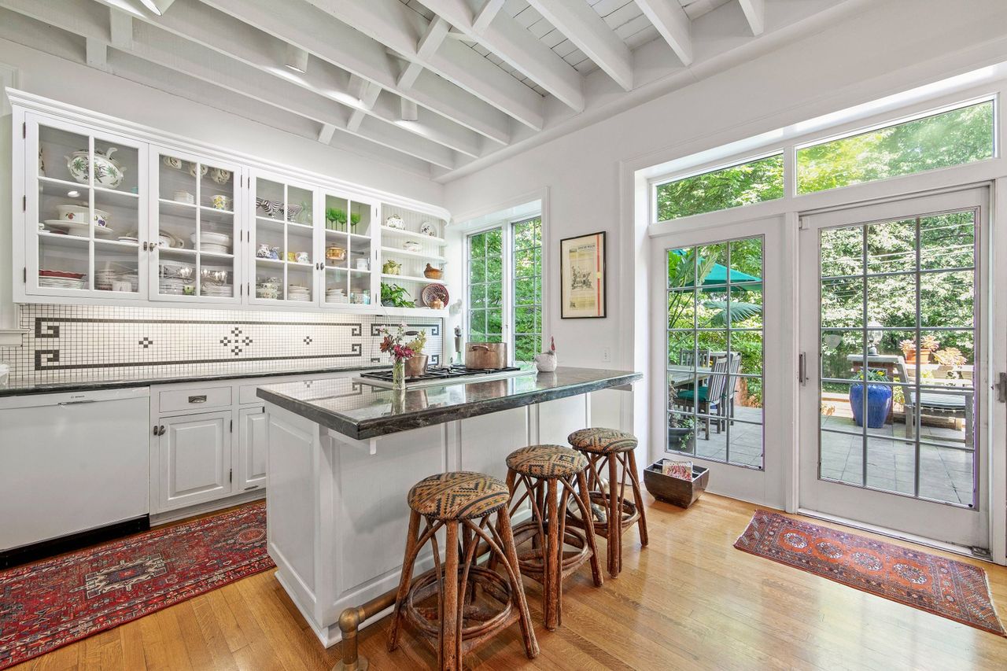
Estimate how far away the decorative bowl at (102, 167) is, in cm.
259.6
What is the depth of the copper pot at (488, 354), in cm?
259.4
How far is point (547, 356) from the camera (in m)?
2.580
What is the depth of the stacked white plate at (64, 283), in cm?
247.3
